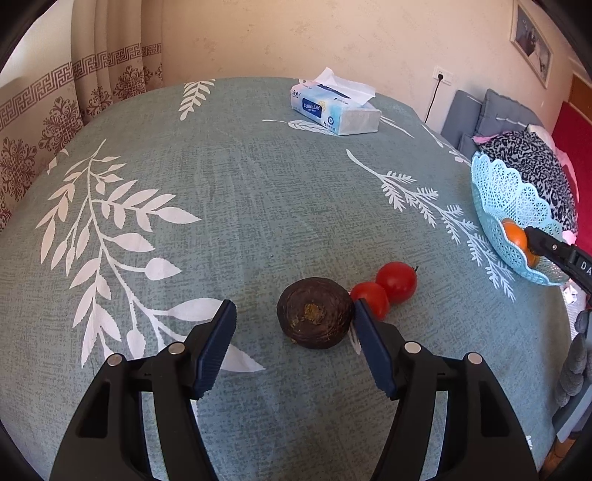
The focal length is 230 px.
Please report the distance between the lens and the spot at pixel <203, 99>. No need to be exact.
Close to 32 cm.
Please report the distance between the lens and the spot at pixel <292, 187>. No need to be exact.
Close to 21 cm.
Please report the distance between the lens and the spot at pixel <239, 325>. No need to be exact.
Close to 13 cm.
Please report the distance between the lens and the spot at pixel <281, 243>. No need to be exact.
Close to 17 cm.
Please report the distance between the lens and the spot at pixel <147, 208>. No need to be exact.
Close to 17 cm.
